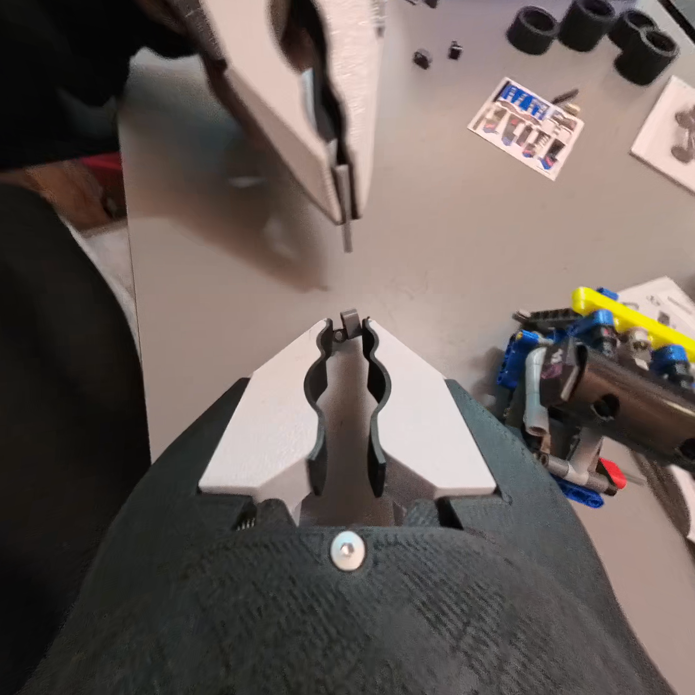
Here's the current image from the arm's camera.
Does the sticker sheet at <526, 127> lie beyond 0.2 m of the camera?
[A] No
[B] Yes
[B] Yes
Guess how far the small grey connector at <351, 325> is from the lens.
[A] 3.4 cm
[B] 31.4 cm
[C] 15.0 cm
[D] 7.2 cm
[C] 15.0 cm
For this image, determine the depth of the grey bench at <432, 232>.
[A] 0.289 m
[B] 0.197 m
[B] 0.197 m
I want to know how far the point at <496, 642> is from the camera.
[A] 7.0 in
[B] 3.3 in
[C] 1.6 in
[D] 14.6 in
[C] 1.6 in
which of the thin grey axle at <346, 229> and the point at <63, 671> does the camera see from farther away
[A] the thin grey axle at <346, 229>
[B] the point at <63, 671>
[A] the thin grey axle at <346, 229>
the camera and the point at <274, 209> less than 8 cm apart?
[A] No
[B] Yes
[A] No
